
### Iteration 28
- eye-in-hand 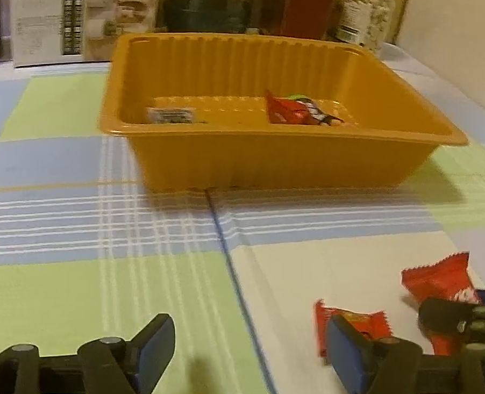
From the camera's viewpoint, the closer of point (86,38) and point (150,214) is point (150,214).

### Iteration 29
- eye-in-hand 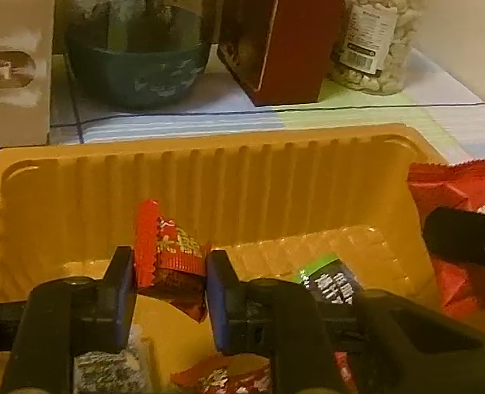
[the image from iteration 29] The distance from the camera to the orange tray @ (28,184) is 24.0 centimetres.
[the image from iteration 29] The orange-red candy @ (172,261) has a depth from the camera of 14.8 centimetres.
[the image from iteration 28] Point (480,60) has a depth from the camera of 54.8 centimetres.
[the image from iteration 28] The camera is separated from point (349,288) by 23.7 centimetres.
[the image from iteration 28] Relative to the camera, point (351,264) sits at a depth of 25.4 centimetres.
